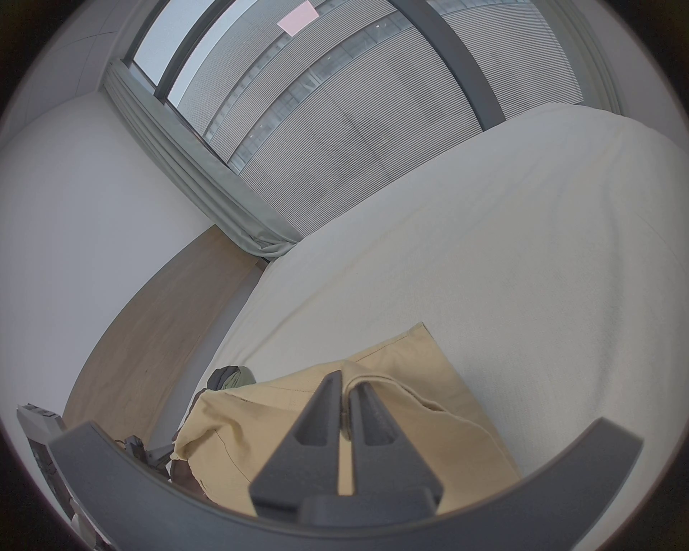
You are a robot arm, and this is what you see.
The distance between the lens and the point at 452,312 is 8.4 inches.
Seen from the camera, the point at 230,134 lies at a depth of 34.0 inches.
Looking at the point at 262,262 and the point at 237,209, what sits nearer the lens is the point at 237,209.
The 3D distance between the point at 177,287 and the point at 452,312 comes to 44.3 inches.
The point at 177,287 sits 29.8 inches from the camera.
